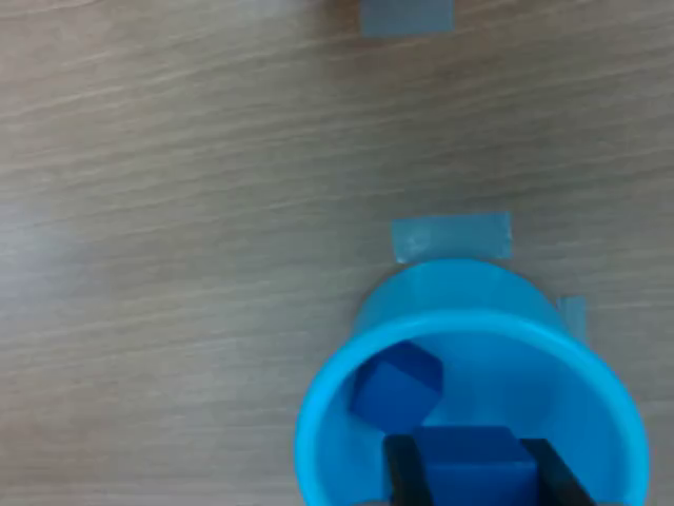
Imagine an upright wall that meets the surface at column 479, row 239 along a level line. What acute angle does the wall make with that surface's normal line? 1°
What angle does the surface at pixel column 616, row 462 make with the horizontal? 78°
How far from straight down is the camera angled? 20°
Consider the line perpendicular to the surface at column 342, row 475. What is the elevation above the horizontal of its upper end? 2°
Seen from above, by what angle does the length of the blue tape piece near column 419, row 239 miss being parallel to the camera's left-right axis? 6°
